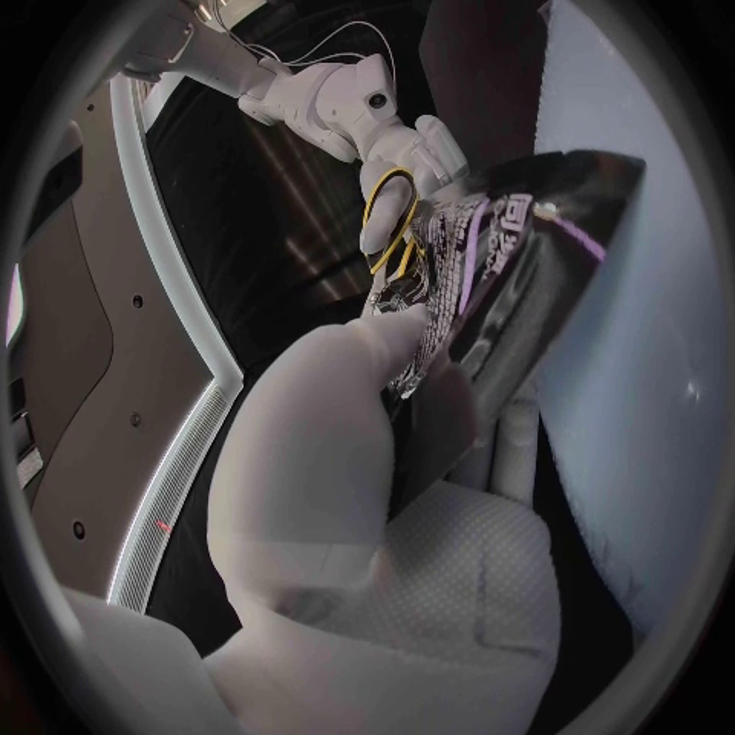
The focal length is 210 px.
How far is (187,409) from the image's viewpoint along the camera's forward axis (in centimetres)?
94.6

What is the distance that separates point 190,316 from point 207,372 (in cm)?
31.0

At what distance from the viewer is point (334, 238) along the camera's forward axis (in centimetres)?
96.4

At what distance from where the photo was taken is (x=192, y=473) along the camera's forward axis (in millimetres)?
854

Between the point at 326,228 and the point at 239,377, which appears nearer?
the point at 326,228

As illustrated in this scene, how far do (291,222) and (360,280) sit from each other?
1.437 feet

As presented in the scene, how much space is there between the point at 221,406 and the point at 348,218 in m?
1.207

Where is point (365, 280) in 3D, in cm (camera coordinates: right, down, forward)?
(-2.5, -37.0, 107.5)

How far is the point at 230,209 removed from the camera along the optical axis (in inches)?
33.09

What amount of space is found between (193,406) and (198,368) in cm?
19.7

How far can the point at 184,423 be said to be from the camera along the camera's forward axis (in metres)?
0.906

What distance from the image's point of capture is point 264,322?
3.932 feet

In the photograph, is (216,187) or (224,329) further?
(224,329)

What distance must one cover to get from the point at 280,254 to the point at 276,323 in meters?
0.353

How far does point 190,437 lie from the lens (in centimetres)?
91.6

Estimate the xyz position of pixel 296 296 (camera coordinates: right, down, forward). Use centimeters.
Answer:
(-42.0, -32.6, 112.1)

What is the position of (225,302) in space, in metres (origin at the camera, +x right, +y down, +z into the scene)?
(-0.904, -0.327, 1.104)

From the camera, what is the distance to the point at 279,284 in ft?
3.545

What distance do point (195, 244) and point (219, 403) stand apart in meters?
0.816

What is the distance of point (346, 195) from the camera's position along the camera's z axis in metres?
0.850
